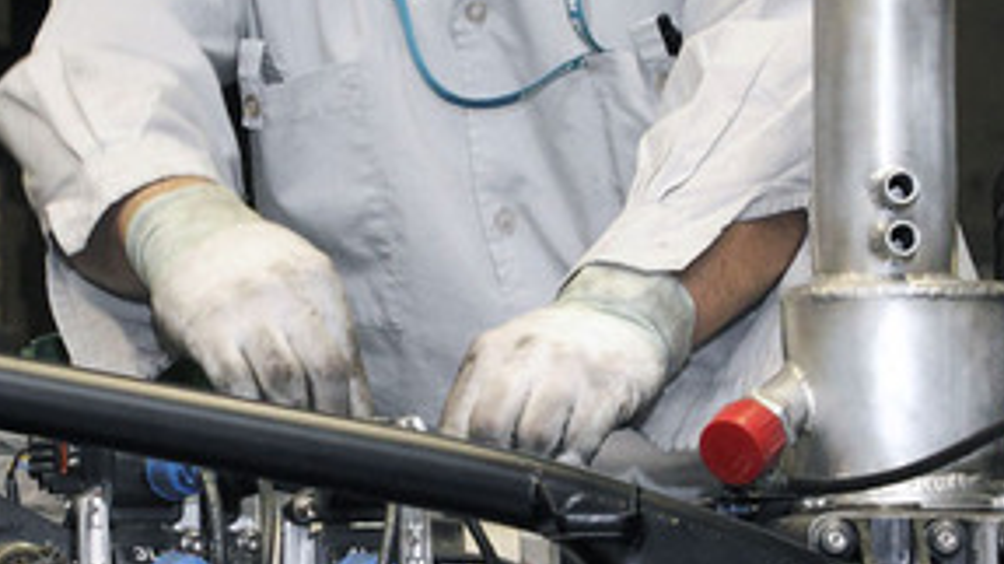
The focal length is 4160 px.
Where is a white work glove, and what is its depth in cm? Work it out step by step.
Position in the image: (246, 303)
Edge pixels: (141, 204), (369, 411)
Apparent span = √((369 - 141)² + (411 - 204)²) = 308 px
Physical span ≈ 20.1 cm
Distance from the camera = focal length · physical span / apparent span = 4160 · 20.1 / 308 = 271.5 cm
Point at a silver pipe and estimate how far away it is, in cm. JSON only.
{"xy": [886, 99], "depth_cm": 233.5}
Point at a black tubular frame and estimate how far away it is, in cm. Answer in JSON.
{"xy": [617, 534], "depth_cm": 211.4}
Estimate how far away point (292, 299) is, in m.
2.707
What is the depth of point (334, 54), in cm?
335.6
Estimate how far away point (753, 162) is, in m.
2.856
